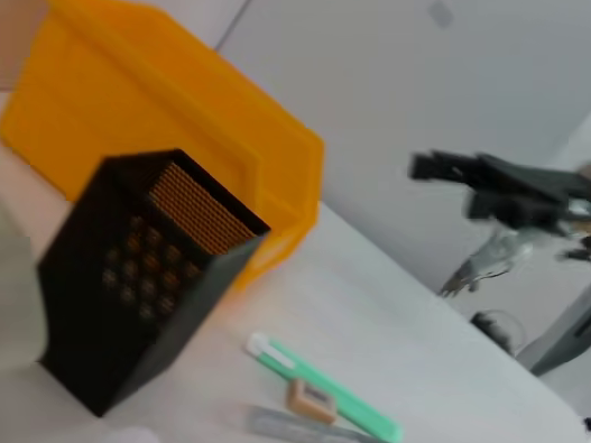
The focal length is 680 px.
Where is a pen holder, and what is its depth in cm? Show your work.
Position in the image: (155, 239)
Opposite edges: (53, 374), (205, 171)
Apparent span = √((205 − 53)² + (374 − 171)²) = 254 px
Real span ≈ 12.9 cm
Depth = focal length × real span ÷ apparent span = 680 × 12.9 ÷ 254 = 34.5 cm
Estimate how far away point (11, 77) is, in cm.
54.8
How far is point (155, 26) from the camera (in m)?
0.551
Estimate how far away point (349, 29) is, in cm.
80.1
